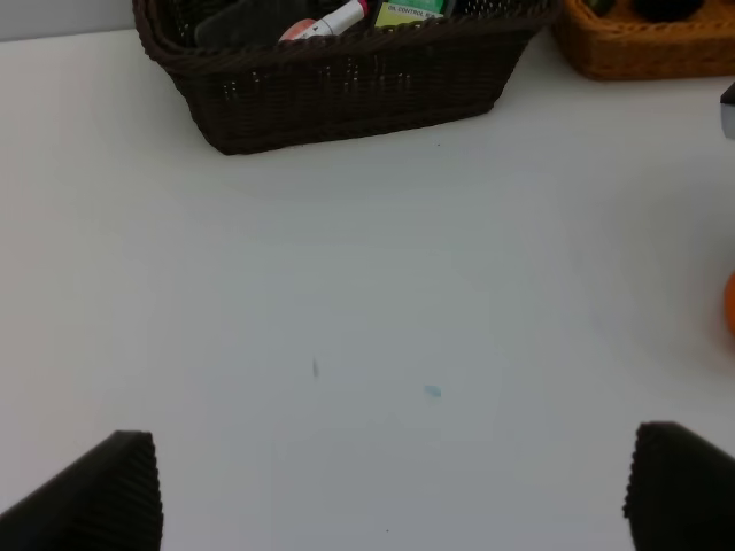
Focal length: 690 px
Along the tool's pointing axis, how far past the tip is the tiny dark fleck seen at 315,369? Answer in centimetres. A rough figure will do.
approx. 27 cm
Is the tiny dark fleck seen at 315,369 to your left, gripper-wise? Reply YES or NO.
YES
